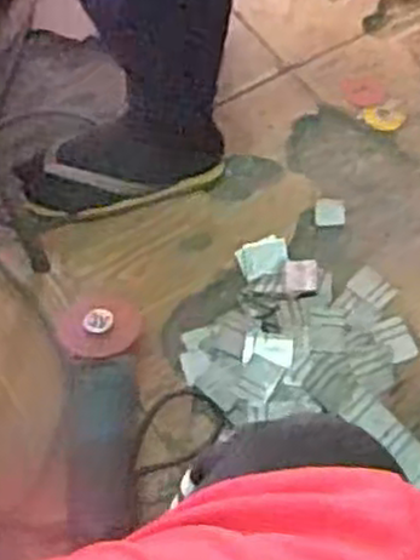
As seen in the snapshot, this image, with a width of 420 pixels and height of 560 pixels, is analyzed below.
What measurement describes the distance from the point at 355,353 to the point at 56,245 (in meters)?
0.354

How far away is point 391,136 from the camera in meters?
1.075

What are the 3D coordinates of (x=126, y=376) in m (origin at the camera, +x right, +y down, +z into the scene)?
(-0.085, 0.099, 0.896)

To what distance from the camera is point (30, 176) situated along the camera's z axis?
1025 mm

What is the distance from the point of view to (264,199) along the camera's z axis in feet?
3.348

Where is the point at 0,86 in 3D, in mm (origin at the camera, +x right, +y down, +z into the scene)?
(-261, -240, 1128)

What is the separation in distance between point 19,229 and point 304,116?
0.375m

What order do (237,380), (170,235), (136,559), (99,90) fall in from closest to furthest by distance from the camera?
(136,559) → (237,380) → (170,235) → (99,90)

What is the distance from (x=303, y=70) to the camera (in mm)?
1125

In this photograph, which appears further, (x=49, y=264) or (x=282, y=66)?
(x=282, y=66)

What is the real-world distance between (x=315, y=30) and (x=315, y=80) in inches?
3.30

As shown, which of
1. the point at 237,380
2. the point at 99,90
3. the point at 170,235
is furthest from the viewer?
the point at 99,90

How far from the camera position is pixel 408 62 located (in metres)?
1.135

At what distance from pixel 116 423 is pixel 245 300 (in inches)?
7.83

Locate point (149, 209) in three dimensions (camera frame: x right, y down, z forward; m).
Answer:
(-0.069, -0.081, 1.020)

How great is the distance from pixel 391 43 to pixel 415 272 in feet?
1.140

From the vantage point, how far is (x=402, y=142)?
107.3cm

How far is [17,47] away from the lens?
3.830 feet

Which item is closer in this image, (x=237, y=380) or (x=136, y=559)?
(x=136, y=559)

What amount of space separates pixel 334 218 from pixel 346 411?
28.0 cm

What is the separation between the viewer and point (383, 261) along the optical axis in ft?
3.260

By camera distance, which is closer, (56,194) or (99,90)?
(56,194)

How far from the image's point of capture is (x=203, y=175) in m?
1.038
